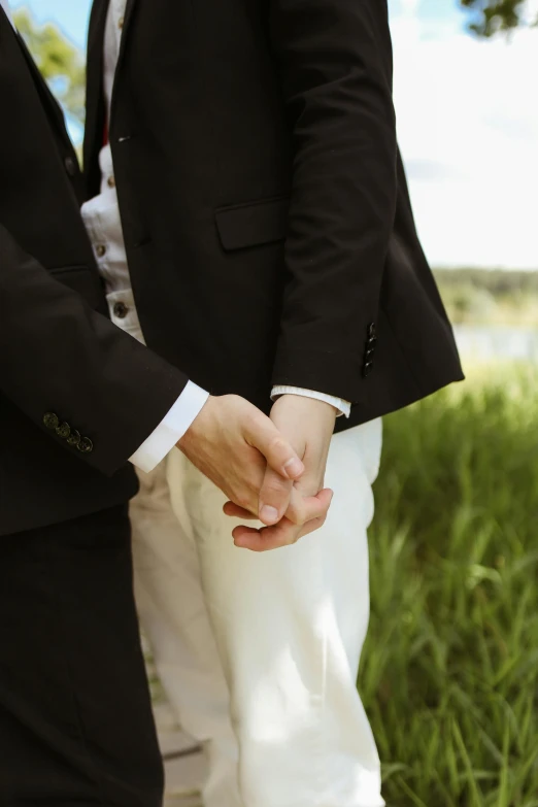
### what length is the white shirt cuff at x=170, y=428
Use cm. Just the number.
10

